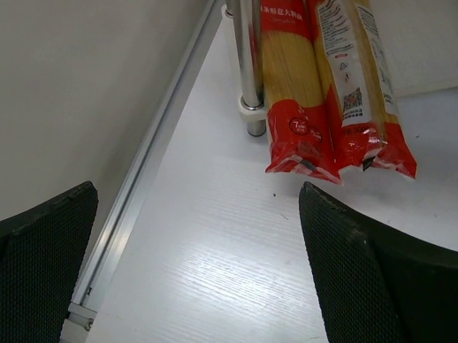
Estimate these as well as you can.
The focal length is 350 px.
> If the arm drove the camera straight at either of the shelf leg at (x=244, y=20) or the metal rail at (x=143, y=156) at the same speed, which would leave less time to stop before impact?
The shelf leg
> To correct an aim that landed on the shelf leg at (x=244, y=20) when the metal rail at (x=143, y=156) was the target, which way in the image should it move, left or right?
Left
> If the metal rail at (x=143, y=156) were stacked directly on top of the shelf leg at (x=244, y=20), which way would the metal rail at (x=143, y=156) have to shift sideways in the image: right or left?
Right
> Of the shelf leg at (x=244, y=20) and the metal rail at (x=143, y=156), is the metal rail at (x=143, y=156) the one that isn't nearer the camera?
Yes
